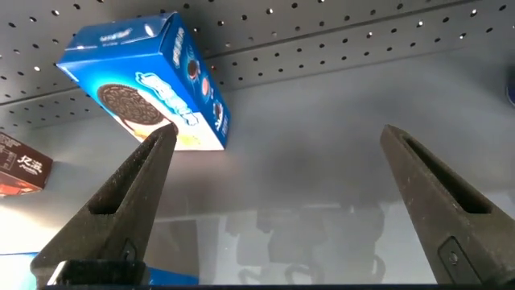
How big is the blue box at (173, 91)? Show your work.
True size ~ 15.3 cm
Edges: (101, 24), (226, 140)
Apparent size = sqrt((226 - 101)**2 + (140 - 24)**2) = 171 px
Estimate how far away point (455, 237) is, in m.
0.08
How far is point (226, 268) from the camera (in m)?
0.23
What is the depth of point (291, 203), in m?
0.25
